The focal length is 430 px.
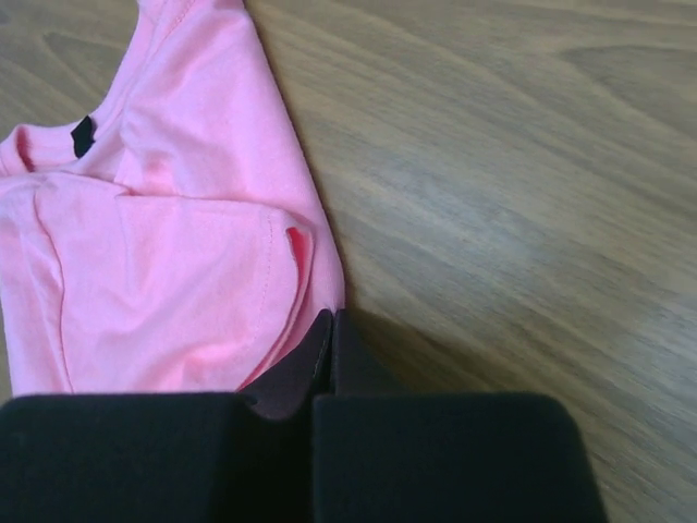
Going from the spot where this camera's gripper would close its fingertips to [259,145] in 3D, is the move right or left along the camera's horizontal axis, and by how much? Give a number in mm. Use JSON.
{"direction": "left", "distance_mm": 31}

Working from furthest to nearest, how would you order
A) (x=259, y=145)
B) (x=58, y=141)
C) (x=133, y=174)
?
(x=58, y=141) → (x=133, y=174) → (x=259, y=145)

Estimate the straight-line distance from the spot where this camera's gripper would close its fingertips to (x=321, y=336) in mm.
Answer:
32

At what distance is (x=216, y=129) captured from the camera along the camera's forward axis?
0.588 ft

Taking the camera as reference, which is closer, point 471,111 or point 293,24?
point 471,111

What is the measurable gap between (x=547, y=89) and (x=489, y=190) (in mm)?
33

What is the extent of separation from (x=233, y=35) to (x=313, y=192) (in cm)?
7.6

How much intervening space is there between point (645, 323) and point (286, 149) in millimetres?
128

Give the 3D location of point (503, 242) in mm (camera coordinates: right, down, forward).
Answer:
(46, -7, 130)

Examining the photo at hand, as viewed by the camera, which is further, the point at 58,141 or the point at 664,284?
the point at 58,141

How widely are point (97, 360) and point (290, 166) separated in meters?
0.15

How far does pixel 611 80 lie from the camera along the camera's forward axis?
0.382 ft

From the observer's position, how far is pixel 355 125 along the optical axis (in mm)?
157

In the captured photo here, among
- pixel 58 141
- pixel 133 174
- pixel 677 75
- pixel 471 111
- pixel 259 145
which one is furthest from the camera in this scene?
pixel 58 141

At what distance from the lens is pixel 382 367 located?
0.09 metres

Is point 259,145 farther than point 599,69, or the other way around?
point 259,145

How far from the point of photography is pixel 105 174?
0.22 meters

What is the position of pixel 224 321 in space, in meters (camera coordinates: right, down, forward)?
(-0.052, 0.024, 0.178)

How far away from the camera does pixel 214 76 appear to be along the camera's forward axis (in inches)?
7.01

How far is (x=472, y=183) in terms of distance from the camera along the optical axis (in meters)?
0.14

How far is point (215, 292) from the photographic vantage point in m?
0.18

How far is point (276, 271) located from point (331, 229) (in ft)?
0.09

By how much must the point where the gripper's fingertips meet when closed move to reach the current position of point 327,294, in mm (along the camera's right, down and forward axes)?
(-3, -8, 7)

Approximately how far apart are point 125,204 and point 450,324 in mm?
162

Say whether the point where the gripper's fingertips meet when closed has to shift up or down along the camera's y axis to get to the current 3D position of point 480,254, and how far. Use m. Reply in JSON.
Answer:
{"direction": "up", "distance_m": 0.022}

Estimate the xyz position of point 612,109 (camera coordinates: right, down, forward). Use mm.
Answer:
(71, -42, 116)

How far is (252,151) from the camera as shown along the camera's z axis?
0.17m
